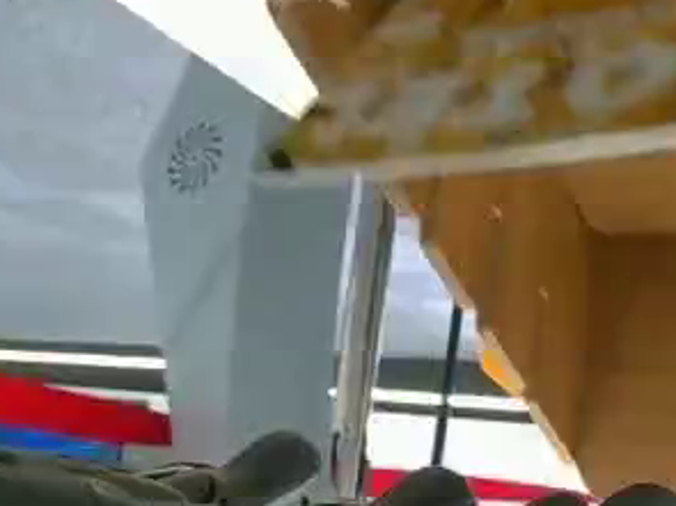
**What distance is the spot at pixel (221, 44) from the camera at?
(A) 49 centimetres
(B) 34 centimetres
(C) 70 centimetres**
(B) 34 centimetres

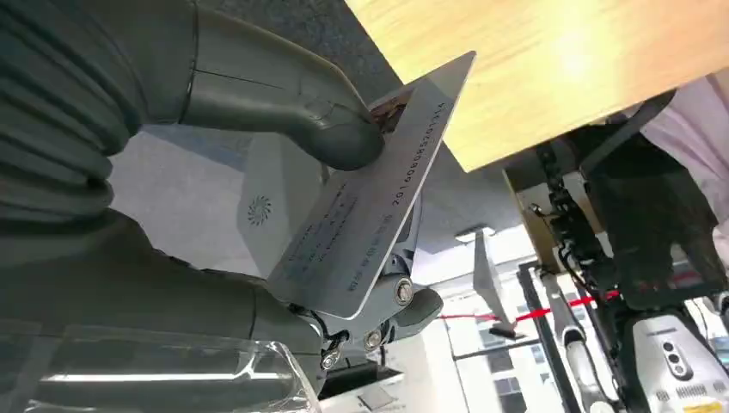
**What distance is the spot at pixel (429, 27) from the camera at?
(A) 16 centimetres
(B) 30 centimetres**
(B) 30 centimetres

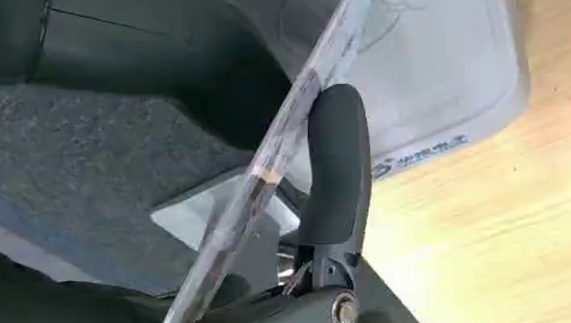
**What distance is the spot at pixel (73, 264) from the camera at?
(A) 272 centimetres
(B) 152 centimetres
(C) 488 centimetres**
(B) 152 centimetres

